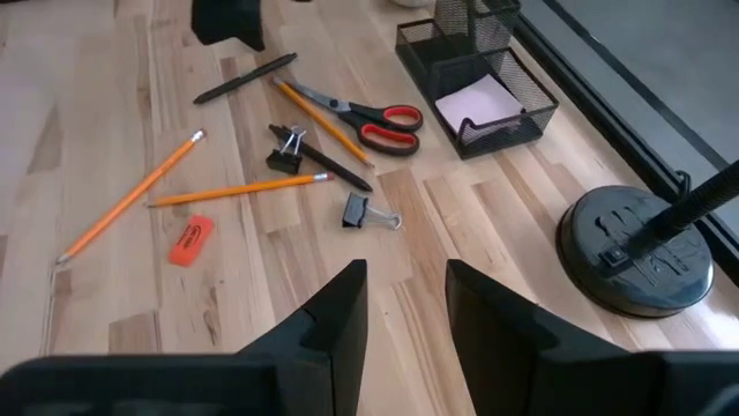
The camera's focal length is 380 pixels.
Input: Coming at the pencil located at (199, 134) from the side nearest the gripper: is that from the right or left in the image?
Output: right
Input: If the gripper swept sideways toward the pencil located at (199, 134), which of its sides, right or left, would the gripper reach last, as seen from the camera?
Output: left
